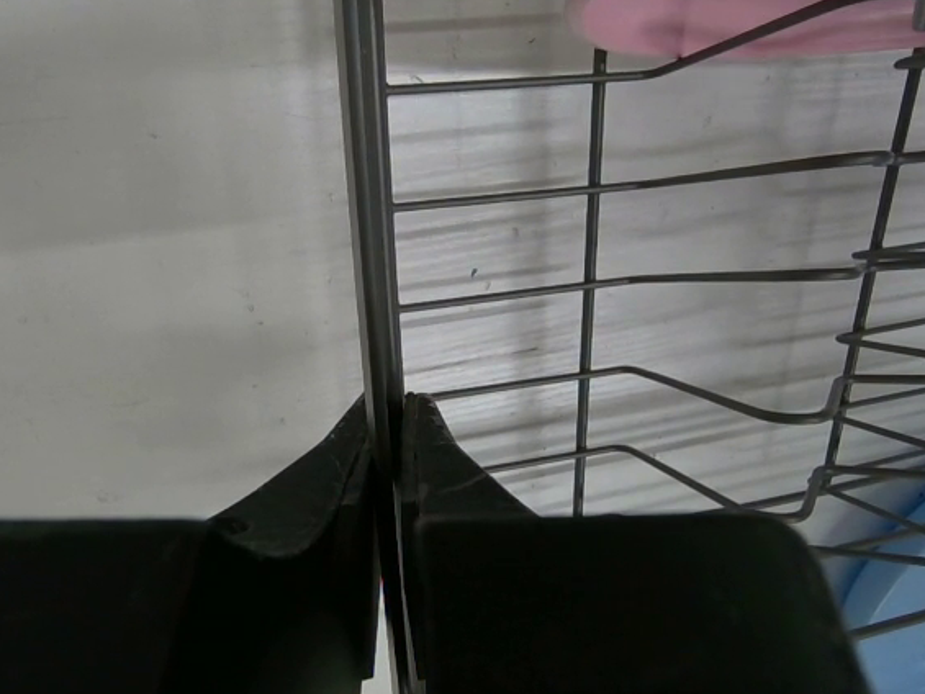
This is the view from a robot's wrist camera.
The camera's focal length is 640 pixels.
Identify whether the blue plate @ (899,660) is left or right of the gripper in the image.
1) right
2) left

1) right

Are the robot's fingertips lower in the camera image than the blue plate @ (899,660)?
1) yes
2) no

2) no

